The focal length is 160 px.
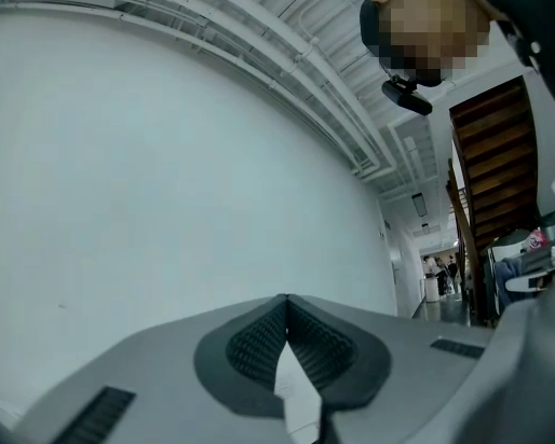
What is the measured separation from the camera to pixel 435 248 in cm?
415.0

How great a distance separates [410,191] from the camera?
2.32 m

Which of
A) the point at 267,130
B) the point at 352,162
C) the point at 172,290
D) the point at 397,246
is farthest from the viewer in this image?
the point at 397,246

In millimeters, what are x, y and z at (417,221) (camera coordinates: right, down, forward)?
(3911, 17, 3723)

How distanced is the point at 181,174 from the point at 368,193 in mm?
2302

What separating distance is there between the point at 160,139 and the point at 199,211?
34.1 centimetres

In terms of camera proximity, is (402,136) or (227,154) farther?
(402,136)

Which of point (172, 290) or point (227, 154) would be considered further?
point (227, 154)

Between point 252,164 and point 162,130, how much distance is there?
446 mm

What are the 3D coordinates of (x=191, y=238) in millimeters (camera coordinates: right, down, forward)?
(-296, 59, 531)

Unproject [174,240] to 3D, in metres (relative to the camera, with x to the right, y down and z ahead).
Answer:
(-0.338, 0.064, 0.491)

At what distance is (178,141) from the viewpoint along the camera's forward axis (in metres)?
0.58

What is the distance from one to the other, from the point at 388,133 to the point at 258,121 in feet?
5.21

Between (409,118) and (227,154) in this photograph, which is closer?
(227,154)

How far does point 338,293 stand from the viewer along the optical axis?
97.3 centimetres

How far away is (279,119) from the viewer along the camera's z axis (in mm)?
1143

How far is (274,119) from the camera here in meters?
1.10

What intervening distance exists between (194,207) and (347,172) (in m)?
1.70

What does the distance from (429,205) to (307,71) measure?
3653 mm

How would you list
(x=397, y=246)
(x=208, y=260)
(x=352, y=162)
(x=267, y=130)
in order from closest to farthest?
(x=208, y=260)
(x=267, y=130)
(x=352, y=162)
(x=397, y=246)

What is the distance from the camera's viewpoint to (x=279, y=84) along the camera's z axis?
96.7 cm

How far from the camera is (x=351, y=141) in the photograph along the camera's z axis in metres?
1.70

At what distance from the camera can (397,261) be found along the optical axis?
2.30 metres
